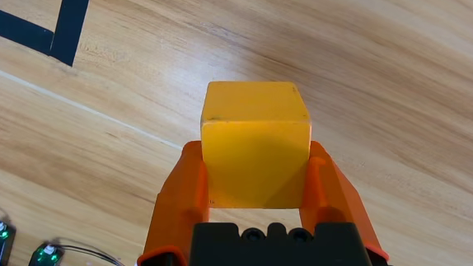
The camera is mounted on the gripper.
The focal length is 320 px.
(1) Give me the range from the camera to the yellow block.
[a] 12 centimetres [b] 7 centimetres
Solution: [a]
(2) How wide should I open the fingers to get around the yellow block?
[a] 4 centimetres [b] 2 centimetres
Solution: [a]
